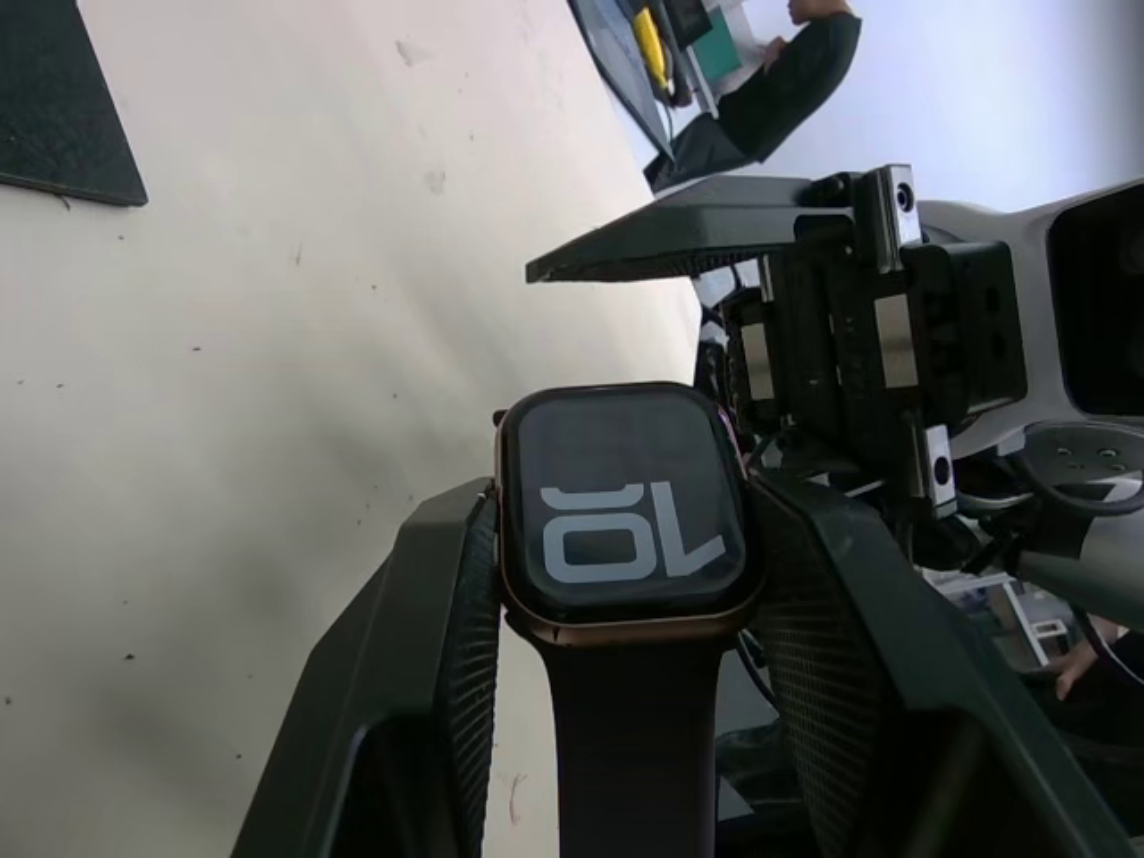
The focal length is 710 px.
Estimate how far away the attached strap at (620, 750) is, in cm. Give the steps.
True size ≈ 2.0 cm
Endpoints: (556, 750), (714, 750)
Size in the image = 714 - 556 = 158 px
Distance = focal length * true size / size in the image = 710 * 2.0 / 158 = 9.0 cm
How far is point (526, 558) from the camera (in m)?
0.088
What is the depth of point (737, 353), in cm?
17.7
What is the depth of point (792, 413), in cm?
17.1
